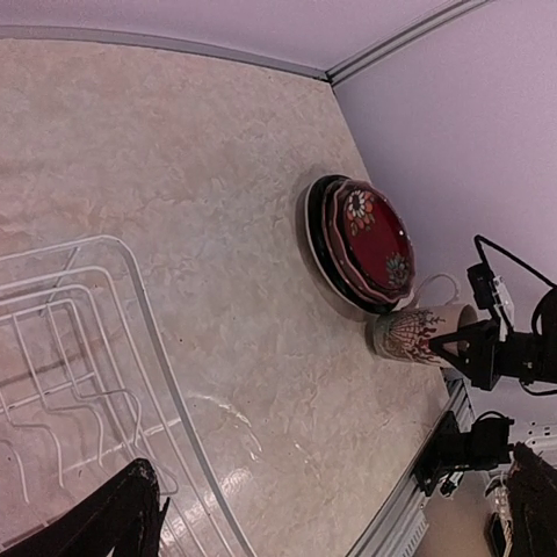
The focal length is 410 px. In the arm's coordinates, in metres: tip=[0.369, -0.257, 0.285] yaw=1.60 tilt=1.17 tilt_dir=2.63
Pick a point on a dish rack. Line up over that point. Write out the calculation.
Dish rack: at (66, 388)
Where the gripper would land: (59, 450)
Offset right in the picture ≈ -0.001 m
Offset up in the picture ≈ 0.051 m
Picture right, in the arm's axes = (cos(yaw), sin(yaw)) = (cos(1.60), sin(1.60)) = (-0.029, 1.000)
Picture up, in the arm's axes = (-sin(yaw), cos(yaw)) = (-1.000, -0.029)
Move = offset right · picture right + offset up · picture up = -0.001 · (-0.029, 1.000) + 0.051 · (-1.000, -0.029) = (-0.051, -0.002) m
New position = tip + move = (0.369, -0.257) + (-0.051, -0.002) = (0.318, -0.259) m
Length of the move = √((-0.051)² + (-0.002)²) = 0.051 m
Lined up already (within 0.02 m)? 0.051 ≥ 0.02, so no
